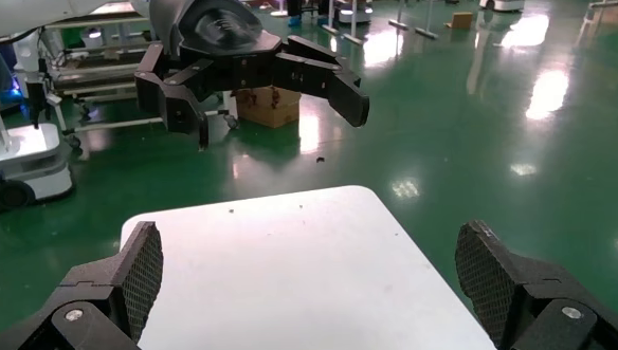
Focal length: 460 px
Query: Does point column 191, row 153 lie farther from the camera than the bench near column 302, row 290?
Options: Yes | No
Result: Yes
